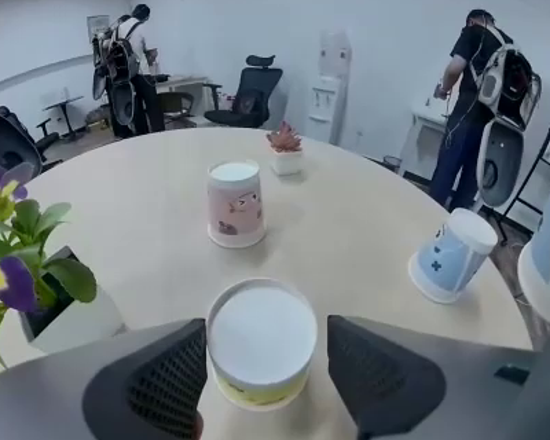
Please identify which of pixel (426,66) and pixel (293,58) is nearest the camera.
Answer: pixel (426,66)
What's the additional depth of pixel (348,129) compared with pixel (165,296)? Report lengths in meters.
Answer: 1.93
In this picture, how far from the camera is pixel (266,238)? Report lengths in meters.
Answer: 0.25
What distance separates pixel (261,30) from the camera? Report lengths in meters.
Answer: 1.91
